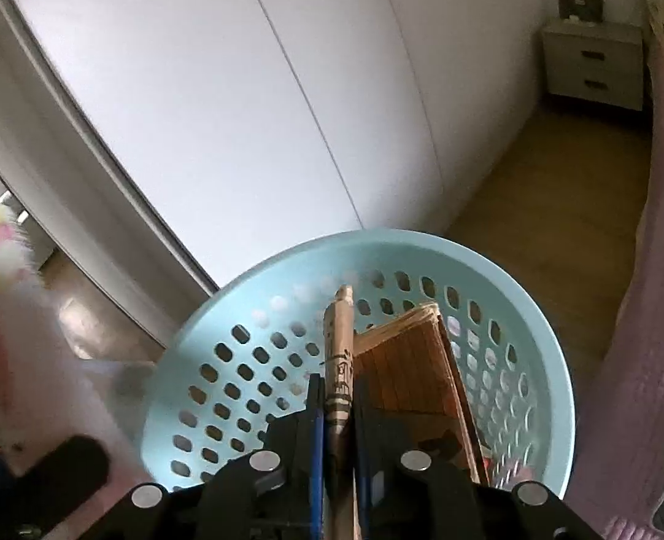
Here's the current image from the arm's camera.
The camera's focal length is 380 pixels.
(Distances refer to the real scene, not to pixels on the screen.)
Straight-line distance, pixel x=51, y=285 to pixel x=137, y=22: 3060 mm.
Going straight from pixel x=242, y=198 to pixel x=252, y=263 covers 122 mm.
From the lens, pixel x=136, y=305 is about 1104 mm away.
